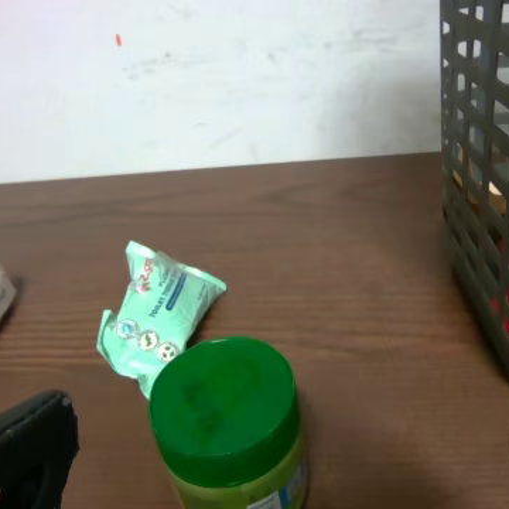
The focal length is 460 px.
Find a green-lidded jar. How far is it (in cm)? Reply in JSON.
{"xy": [224, 398], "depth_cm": 20.3}
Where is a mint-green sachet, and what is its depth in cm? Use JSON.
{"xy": [173, 291], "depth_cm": 33.6}
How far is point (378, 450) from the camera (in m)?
0.265
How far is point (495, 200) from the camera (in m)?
0.258
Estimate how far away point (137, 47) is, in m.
0.538
